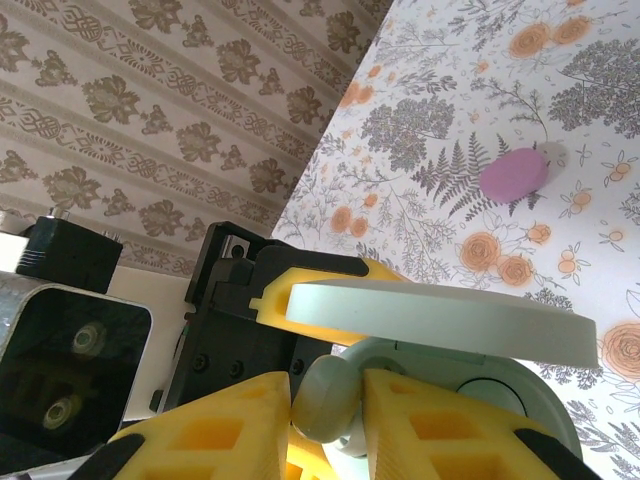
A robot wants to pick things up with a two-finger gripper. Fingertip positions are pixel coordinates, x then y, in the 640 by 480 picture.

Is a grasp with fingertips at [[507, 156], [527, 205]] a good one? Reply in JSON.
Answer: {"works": true}

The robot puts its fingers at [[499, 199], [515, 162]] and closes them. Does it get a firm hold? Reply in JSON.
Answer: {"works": false, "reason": "too_narrow"}

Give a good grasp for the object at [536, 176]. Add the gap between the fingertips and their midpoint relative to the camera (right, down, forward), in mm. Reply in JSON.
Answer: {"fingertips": [[491, 212], [540, 145]], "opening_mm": 77, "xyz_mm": [188, -58, 379]}

